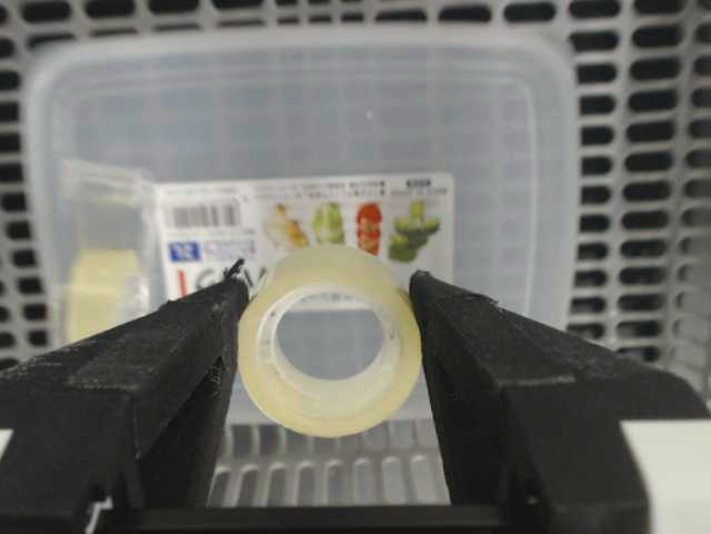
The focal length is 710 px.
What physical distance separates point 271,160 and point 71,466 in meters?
0.191

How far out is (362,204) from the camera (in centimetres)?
27.4

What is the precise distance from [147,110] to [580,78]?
161 mm

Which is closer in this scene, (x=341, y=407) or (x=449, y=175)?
(x=341, y=407)

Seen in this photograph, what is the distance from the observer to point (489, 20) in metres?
0.253

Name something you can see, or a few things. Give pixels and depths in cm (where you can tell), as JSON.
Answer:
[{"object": "large clear rectangular lidded box", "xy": [334, 124]}, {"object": "cellophane tape", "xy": [330, 339], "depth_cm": 29.1}, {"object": "colourful printed label", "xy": [334, 223], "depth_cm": 27.6}]

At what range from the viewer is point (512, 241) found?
27.8cm

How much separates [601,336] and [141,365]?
8.98 inches

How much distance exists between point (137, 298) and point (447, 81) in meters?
0.140

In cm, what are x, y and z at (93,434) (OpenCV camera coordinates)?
(-3.2, 2.2, 9.0)

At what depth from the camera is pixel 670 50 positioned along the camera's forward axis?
0.254 metres

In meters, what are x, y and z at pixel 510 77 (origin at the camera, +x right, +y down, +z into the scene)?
(0.062, -0.068, 0.259)

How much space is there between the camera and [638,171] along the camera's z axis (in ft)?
0.886

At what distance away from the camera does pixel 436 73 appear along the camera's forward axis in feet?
0.851

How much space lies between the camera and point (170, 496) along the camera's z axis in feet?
0.400

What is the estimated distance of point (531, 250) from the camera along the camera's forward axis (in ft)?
0.914

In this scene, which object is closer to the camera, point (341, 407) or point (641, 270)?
point (341, 407)

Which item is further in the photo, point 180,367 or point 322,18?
point 322,18
